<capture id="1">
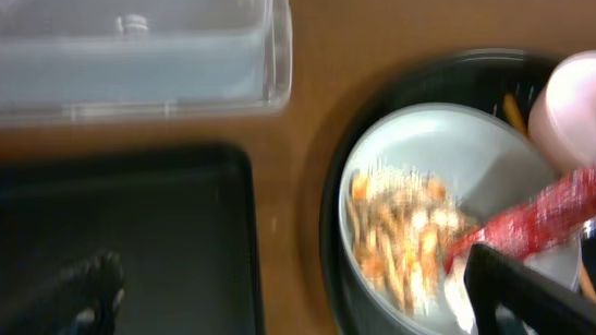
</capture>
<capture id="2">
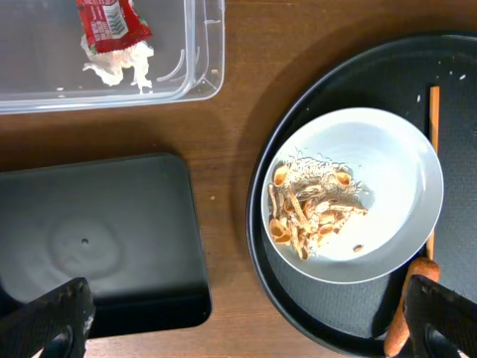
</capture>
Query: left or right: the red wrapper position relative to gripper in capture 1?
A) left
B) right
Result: B)
